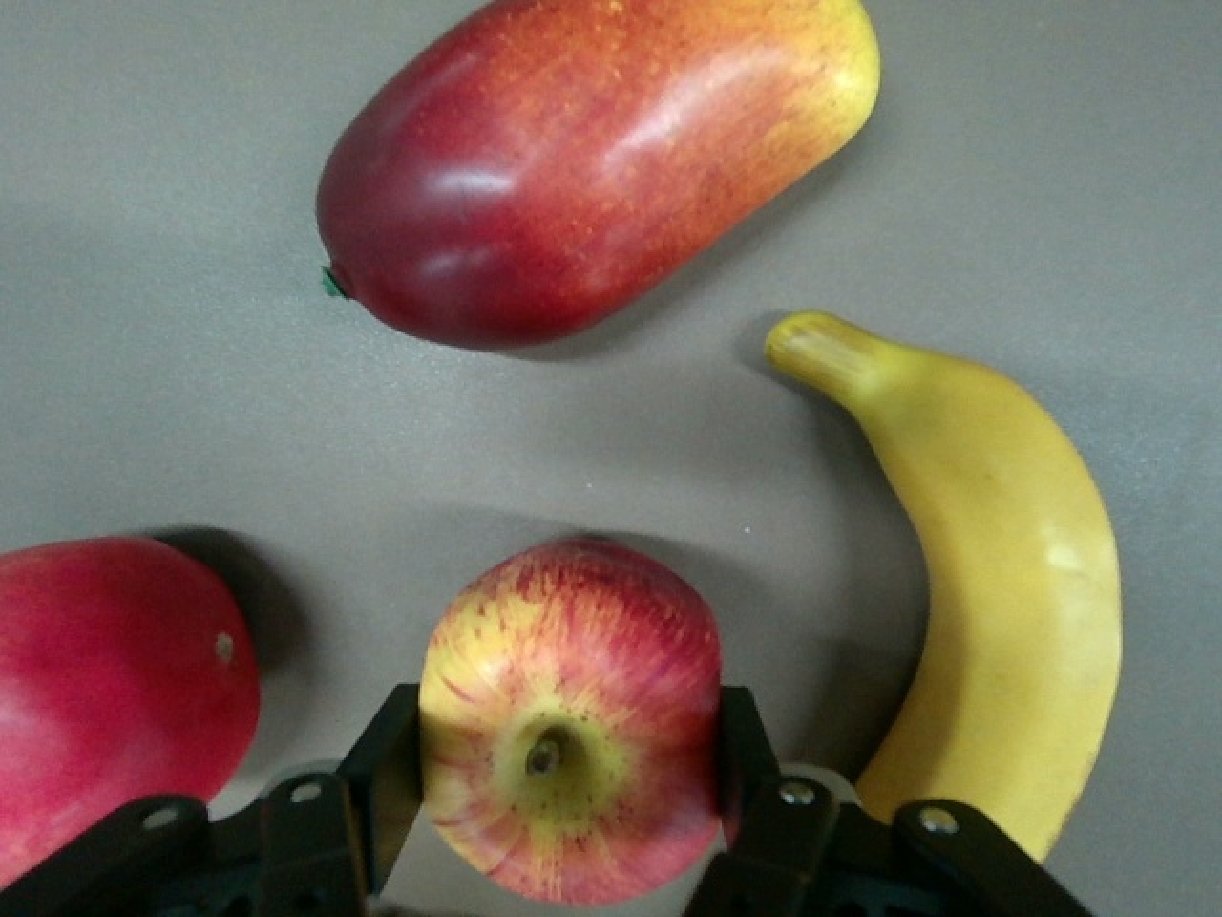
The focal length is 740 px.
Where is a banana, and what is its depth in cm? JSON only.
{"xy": [1003, 574], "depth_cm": 15.9}
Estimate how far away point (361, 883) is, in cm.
8.7
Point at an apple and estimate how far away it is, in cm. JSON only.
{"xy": [569, 717], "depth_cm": 13.8}
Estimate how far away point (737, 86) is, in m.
0.137
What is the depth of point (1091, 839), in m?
0.202
